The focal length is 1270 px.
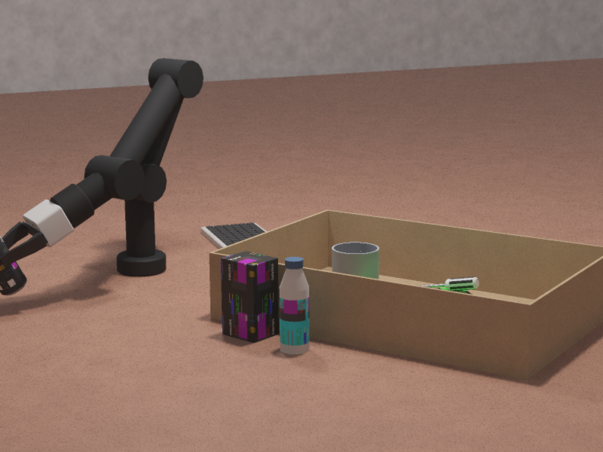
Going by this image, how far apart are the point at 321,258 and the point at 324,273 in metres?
0.445

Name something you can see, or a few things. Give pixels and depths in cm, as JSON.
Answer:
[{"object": "screwdriver", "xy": [458, 284], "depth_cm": 227.6}, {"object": "box", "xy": [249, 296], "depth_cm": 210.0}]

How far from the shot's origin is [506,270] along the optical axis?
2359 mm

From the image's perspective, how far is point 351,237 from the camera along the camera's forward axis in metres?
2.527

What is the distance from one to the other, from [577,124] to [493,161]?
0.790 metres

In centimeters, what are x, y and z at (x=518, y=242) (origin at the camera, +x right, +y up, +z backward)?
(40.0, -3.1, -233.4)

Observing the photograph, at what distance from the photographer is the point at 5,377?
1.959 m

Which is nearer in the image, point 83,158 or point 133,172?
point 133,172

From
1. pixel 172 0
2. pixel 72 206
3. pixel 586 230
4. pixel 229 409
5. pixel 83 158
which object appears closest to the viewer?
pixel 229 409

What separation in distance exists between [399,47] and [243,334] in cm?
403.9

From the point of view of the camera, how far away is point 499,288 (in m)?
2.374

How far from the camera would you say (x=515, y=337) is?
193.5cm

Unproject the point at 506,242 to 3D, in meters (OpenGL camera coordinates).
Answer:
(0.379, -0.030, -2.347)

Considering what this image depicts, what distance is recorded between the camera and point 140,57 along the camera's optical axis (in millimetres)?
5471

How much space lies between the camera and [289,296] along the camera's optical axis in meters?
2.037

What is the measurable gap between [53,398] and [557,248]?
954mm

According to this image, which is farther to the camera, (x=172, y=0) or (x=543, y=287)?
(x=172, y=0)

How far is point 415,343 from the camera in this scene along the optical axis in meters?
2.032
